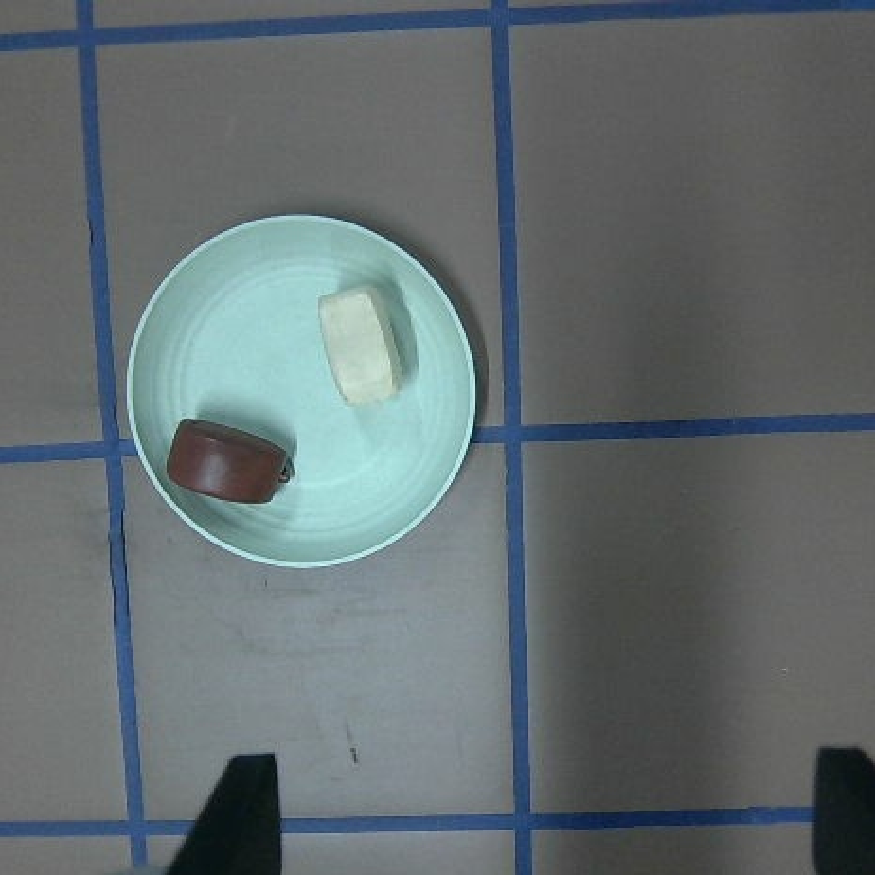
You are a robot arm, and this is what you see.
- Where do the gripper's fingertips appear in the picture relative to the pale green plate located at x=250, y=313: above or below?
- Below
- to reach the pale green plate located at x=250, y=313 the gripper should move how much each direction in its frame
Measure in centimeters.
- 14.4 cm left, 10.4 cm up and 37.1 cm forward
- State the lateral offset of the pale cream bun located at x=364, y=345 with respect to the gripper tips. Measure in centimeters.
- 7.1 cm left
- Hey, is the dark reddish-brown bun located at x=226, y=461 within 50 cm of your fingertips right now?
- Yep
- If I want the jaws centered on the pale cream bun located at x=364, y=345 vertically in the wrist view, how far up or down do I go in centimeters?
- 8.4 cm up
